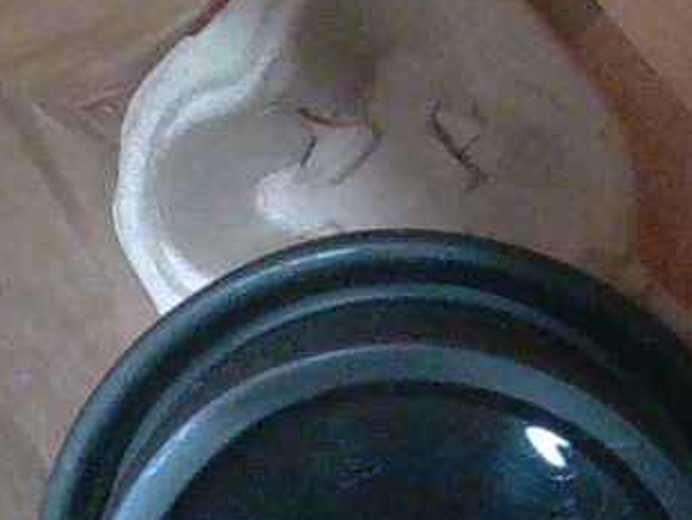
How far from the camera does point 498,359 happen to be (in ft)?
0.275

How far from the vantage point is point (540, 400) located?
8.4 cm

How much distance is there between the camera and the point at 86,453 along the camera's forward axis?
103 mm

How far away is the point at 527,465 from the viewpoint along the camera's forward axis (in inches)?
3.38

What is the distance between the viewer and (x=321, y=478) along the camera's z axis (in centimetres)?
8.7

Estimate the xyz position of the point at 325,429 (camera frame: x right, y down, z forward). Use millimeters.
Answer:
(-2, 17, 87)

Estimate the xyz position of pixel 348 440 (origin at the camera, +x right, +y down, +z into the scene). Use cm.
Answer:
(0.0, 1.8, 8.7)

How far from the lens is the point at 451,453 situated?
0.086 metres

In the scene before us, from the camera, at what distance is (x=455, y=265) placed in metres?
0.101

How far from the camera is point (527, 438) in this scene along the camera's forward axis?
3.37 inches

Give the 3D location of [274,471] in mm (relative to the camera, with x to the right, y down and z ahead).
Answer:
(-7, 21, 87)

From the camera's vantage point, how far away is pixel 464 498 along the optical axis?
0.086m
